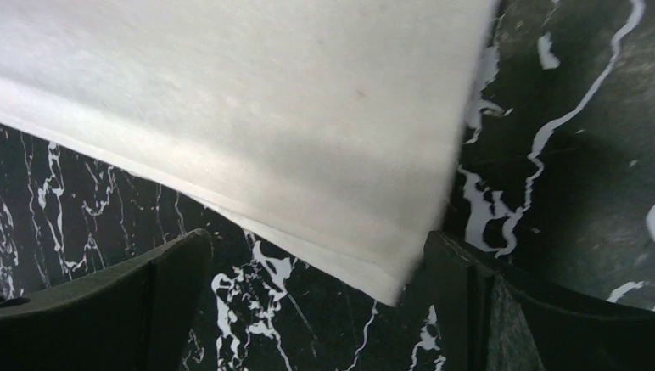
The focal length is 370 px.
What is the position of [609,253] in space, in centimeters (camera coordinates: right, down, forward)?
(10.0, 2.4, 12.6)

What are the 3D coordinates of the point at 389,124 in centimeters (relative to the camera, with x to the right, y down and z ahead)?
(2.6, -2.5, 15.3)

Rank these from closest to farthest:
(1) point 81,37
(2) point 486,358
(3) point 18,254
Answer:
(2) point 486,358, (1) point 81,37, (3) point 18,254

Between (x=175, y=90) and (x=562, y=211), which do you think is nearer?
(x=562, y=211)

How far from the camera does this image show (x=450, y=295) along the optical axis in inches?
4.85

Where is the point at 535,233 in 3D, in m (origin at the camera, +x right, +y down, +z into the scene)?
(0.079, 0.018, 0.137)

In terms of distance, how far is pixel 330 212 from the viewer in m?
0.179

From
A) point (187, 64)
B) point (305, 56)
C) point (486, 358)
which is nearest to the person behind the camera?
point (486, 358)

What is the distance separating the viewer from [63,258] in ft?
1.141

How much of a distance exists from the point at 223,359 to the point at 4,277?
0.361 meters

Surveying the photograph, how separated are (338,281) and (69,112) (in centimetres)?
21.9

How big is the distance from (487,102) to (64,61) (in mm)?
258

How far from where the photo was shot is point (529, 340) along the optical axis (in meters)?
0.075

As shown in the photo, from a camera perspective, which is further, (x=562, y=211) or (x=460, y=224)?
(x=460, y=224)

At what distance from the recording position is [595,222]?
0.414 ft

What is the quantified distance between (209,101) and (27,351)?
0.151 meters

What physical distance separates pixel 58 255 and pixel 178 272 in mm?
310

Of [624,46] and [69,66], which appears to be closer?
[624,46]

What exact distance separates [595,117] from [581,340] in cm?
8.9

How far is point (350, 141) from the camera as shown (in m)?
0.162

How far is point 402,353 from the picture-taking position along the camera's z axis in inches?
7.19

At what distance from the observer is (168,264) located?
114 mm

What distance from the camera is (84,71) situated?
0.235 meters
